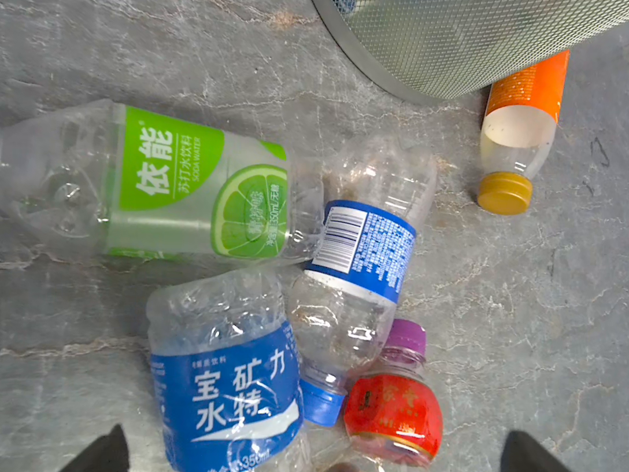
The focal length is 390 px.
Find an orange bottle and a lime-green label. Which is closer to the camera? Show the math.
Orange bottle: pixel (525, 98), depth ≈ 32.9 cm
Lime-green label: pixel (198, 182), depth ≈ 16.5 cm
Depths: 16.5 < 32.9
Answer: lime-green label
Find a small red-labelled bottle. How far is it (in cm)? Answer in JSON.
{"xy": [395, 416], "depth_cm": 21.7}
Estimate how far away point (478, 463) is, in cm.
31.1
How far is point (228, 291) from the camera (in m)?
0.163
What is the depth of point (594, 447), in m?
0.401
